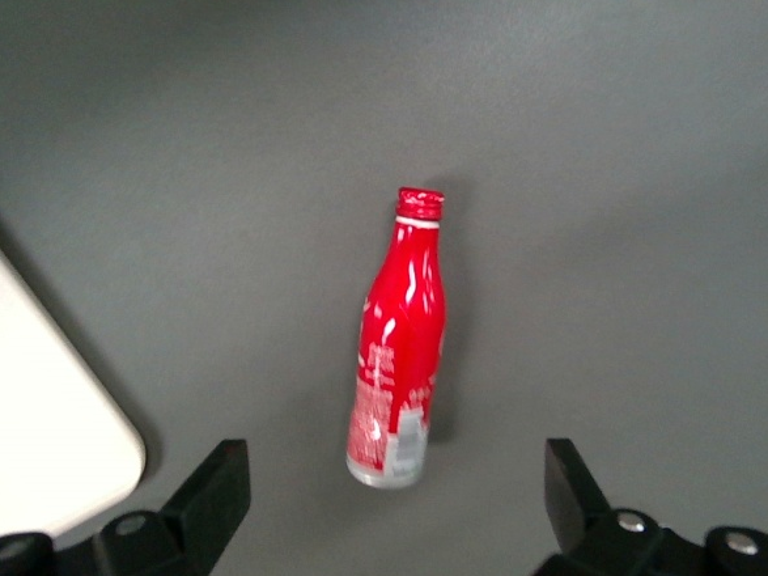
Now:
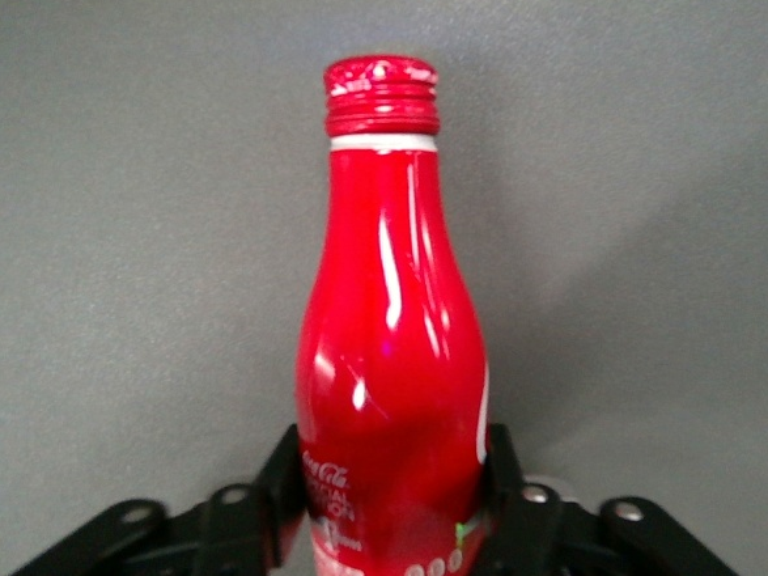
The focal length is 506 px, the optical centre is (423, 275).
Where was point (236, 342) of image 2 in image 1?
[316, 297]
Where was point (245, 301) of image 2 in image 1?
[324, 279]
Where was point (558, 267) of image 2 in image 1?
[471, 285]
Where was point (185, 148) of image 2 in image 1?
[308, 205]
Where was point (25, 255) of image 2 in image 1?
[222, 242]
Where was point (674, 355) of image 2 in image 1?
[519, 333]
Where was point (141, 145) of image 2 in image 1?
[288, 200]
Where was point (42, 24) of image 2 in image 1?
[253, 139]
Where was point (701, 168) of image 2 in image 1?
[541, 250]
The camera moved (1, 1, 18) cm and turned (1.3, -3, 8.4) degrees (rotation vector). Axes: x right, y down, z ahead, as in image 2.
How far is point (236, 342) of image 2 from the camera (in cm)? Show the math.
Same point in image 1: (316, 297)
Lens distortion: small
Without the rotation = (316, 297) rotated by (-1.3, 3, -8.4) degrees = (348, 322)
Shift in x = 348 - 236 = 112 px
Pixels from centre = 348 - 423 = -75 px
Depth = (focal length · move right - pixels from centre · move ahead) / shift = (506 · 1 - (-75) · 18) / 112 = (506 - (-1350)) / 112 = 1856 / 112 = 16.6 cm
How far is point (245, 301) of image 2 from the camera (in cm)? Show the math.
Same point in image 1: (324, 279)
Lens distortion: small
Without the rotation = (324, 279) rotated by (-1.3, 3, -8.4) degrees = (354, 303)
Shift in x = 354 - 245 = 109 px
Pixels from centre = 354 - 423 = -69 px
Depth = (focal length · move right - pixels from centre · move ahead) / shift = (506 · 1 - (-69) · 18) / 109 = (506 - (-1242)) / 109 = 1748 / 109 = 16.0 cm
